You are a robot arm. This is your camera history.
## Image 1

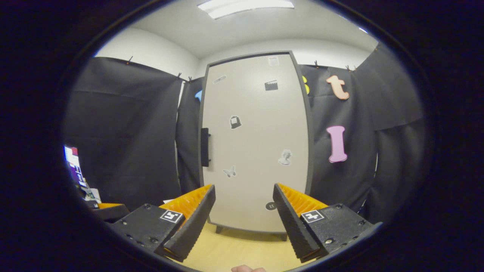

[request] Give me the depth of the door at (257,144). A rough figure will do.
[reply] 36 centimetres
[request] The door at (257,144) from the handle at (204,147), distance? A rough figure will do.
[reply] 18 centimetres
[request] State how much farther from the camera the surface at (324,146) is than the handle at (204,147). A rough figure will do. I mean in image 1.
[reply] 33 centimetres
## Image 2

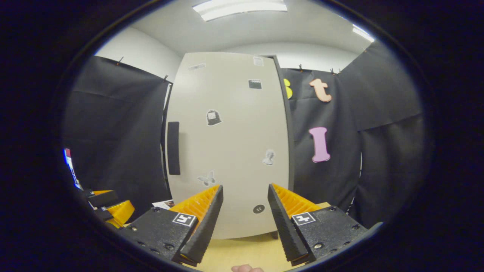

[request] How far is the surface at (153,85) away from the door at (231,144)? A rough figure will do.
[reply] 117 centimetres
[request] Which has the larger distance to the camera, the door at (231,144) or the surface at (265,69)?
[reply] The surface at (265,69)
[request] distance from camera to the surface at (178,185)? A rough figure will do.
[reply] 27 centimetres
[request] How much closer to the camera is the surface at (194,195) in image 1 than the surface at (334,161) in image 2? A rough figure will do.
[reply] 63 centimetres
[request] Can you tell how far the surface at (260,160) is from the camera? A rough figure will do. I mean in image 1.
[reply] 35 centimetres
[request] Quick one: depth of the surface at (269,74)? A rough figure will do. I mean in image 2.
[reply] 37 centimetres
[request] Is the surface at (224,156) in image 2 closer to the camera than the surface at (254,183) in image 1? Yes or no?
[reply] Yes
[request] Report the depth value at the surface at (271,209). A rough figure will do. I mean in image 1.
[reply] 34 centimetres
